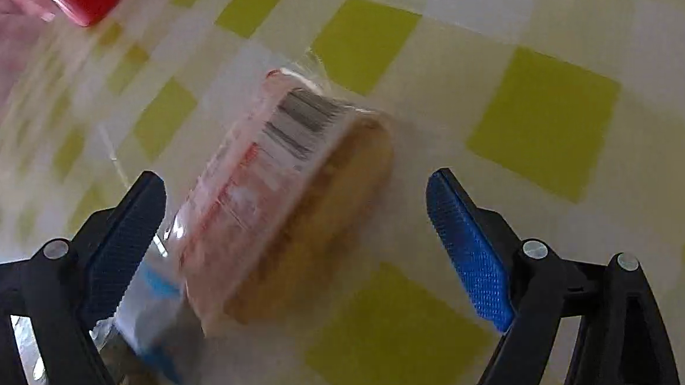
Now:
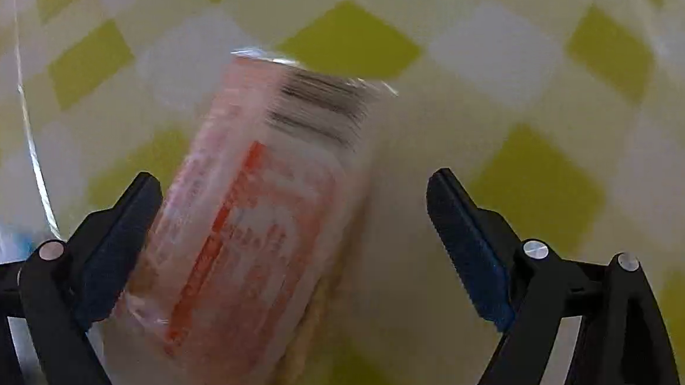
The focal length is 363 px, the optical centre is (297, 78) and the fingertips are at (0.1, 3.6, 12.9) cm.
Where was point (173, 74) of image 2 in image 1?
[230, 103]
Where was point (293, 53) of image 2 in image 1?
[316, 57]
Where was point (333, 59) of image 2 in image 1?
[348, 52]
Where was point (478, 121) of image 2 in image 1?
[478, 62]
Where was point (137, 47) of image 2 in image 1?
[197, 92]
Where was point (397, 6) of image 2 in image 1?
out of view
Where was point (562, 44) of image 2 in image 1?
out of view
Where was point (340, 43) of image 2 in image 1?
[351, 35]
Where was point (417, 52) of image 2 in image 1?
[415, 20]
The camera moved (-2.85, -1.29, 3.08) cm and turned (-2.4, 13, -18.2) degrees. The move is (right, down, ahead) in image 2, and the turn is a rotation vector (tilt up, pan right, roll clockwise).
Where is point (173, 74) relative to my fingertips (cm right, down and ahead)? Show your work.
In image 1: (230, 103)
Lens distortion: too large to triangulate
Depth by eye ≈ 17.9 cm
Right of the camera ≈ -6.4 cm
Down from the camera ≈ -0.2 cm
Offset = (right, down, depth) − fingertips = (-6.4, -0.2, 17.9) − (0.1, 3.6, 12.9) = (-6.5, -3.8, 5.0) cm
Is that point where the fingertips would close? no
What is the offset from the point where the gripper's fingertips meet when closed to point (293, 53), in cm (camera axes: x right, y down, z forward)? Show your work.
In image 1: (316, 57)
Lens distortion: small
With the camera's turn undone = (316, 57) rotated by (2.4, -13, 18.2) degrees = (242, 36)
Parallax in x = 242 − 293 = -51 px
Pixels from centre = 242 − 297 = -55 px
Depth = (focal length × move right − pixels from centre × move ahead) ÷ parallax = (363 × (-2.85) − (-55) × 3.08) ÷ (-51) = (-1034.55 − (-169.4)) ÷ (-51) = -865.15 ÷ (-51) = 17.0 cm
Right of the camera = (x − centre x) × depth ÷ focal length = (293 − 297) × 17.0 ÷ 363 = -0.2 cm
Down from the camera = (y − centre y) × depth ÷ focal length = (53 − 78) × 17.0 ÷ 363 = -1.2 cm
Offset = (right, down, depth) − fingertips = (-0.2, -1.2, 17.0) − (0.1, 3.6, 12.9) = (-0.3, -4.8, 4.1) cm
Is that point where the fingertips would close? no
